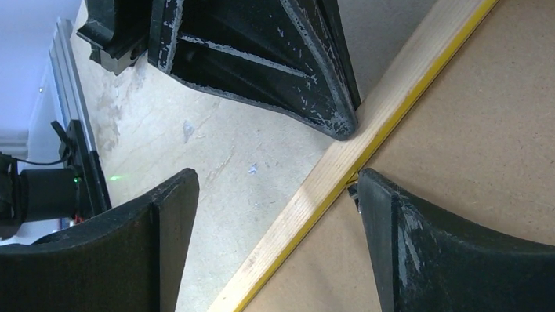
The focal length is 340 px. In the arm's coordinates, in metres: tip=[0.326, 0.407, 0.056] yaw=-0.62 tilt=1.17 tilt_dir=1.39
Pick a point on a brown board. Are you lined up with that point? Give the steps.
Brown board: pixel (495, 149)
Going straight down, the gripper lands at: (308, 174)
Error right in the picture ≈ 0.077 m
Error up in the picture ≈ 0.009 m
Picture right, in the arm's axes = (cos(yaw), sin(yaw)) = (cos(-0.62), sin(-0.62)) = (0.814, -0.581)
Picture up, in the arm's axes = (-sin(yaw), cos(yaw)) = (0.581, 0.814)
Move = error right * picture right + error up * picture up = 0.077 * (0.814, -0.581) + 0.009 * (0.581, 0.814) = (0.068, -0.037) m
New position = tip + move = (0.326, 0.407) + (0.068, -0.037) = (0.394, 0.370) m
Length of the move = sqrt(0.068^2 + (-0.037)^2) = 0.077 m
Lined up (within 0.02 m)? 0.077 >= 0.02, so no
